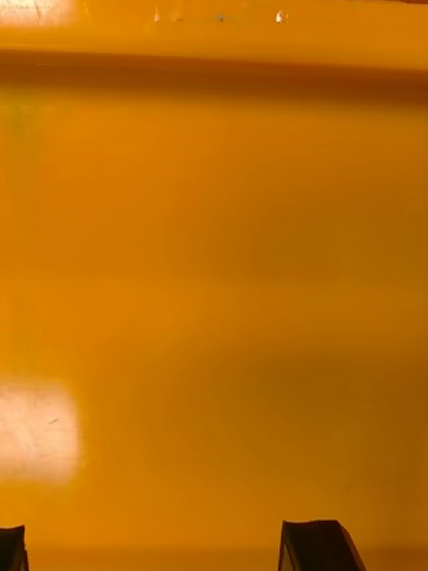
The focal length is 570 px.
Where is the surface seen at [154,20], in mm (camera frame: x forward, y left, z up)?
(133, 14, 63)

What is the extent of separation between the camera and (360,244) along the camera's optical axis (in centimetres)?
23.2

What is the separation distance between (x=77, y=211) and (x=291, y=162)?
84 mm

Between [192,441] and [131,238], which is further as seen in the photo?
[192,441]

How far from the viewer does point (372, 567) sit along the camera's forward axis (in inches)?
11.93

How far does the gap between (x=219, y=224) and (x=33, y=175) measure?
0.240 feet

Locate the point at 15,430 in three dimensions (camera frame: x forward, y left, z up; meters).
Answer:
(0.247, 0.089, -0.065)

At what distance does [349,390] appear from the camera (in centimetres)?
25.9

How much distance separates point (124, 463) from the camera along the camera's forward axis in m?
0.261

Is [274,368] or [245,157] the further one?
[274,368]

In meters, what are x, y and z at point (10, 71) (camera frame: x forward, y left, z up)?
(0.192, 0.072, 0.076)

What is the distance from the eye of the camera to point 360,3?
13.8cm

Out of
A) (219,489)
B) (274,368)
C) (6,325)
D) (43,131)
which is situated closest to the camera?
(43,131)

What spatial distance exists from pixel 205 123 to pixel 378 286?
0.322 feet

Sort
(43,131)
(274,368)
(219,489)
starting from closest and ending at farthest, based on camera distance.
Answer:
(43,131) < (274,368) < (219,489)

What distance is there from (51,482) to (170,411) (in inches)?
2.66

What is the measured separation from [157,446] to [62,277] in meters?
0.092

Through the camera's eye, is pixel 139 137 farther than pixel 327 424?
No

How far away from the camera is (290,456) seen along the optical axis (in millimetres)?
269

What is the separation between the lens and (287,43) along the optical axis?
13.9cm

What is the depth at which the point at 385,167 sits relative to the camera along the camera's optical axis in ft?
0.726

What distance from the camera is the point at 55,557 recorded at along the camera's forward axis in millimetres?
278

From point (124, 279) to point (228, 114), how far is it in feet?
0.246
